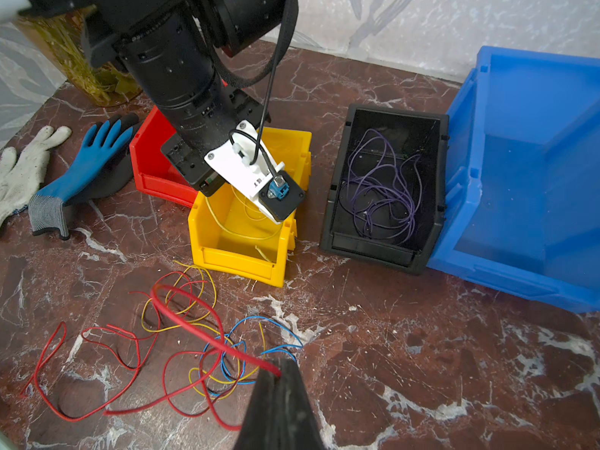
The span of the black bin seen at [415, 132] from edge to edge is 12.1 cm.
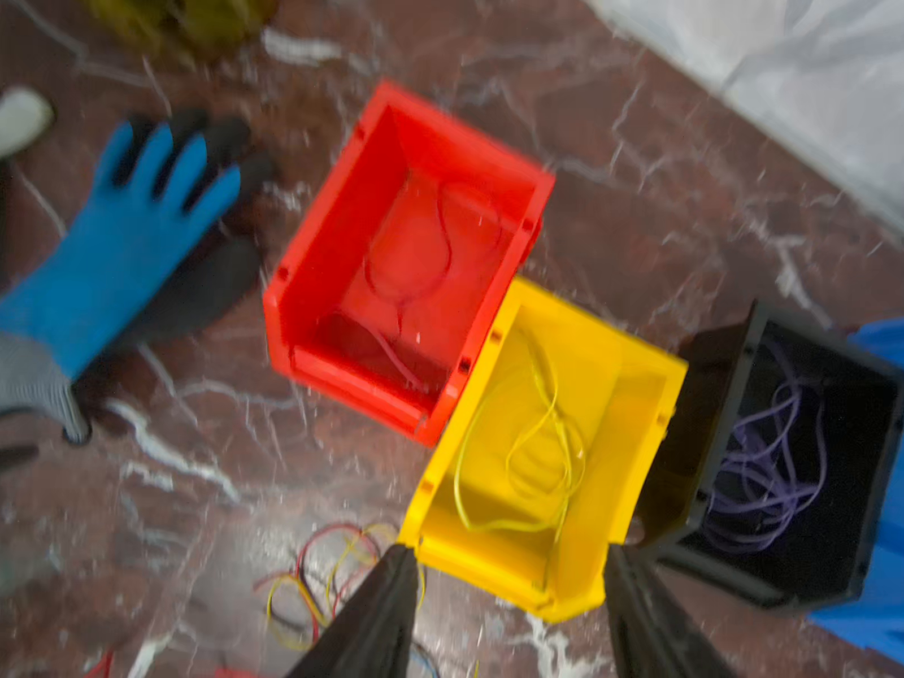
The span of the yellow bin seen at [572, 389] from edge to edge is 11.9 cm.
